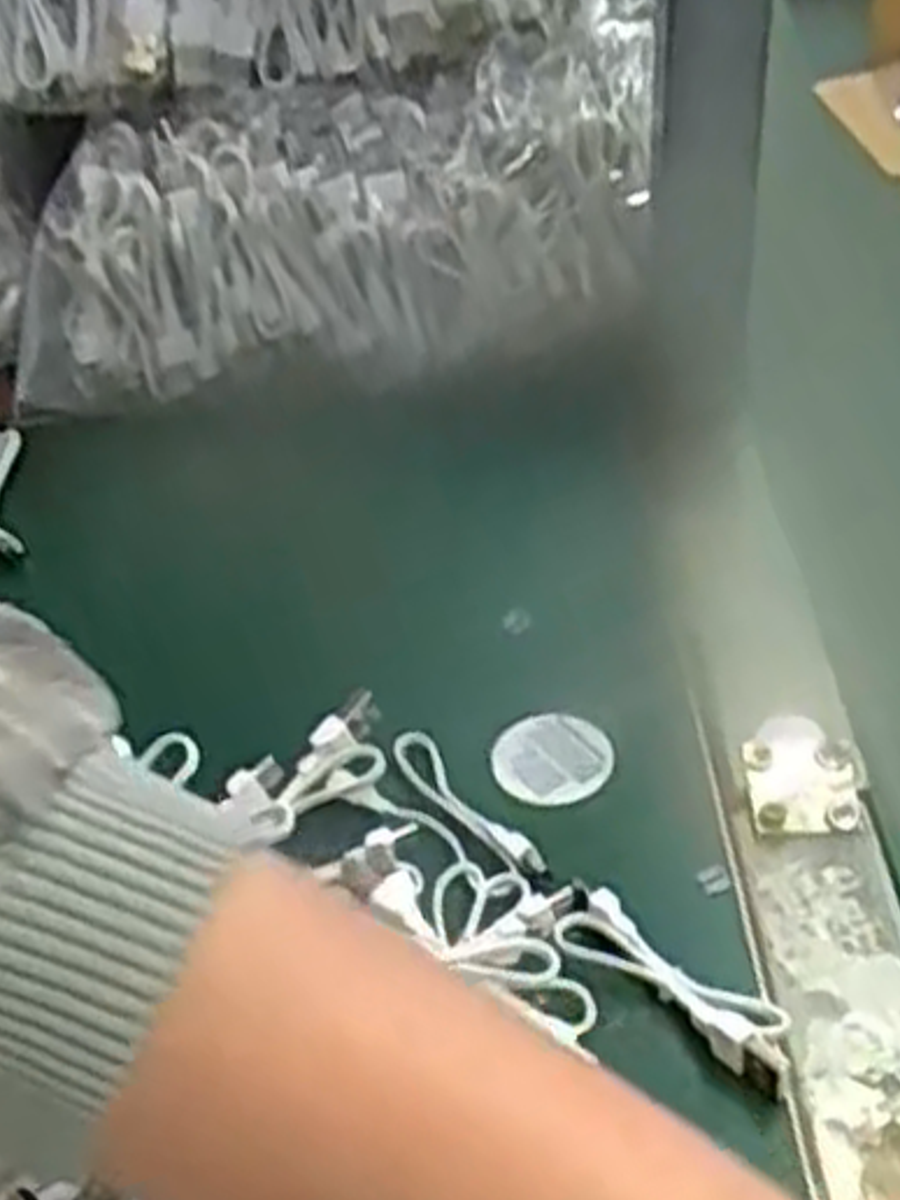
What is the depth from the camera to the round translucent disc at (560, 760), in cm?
48.4
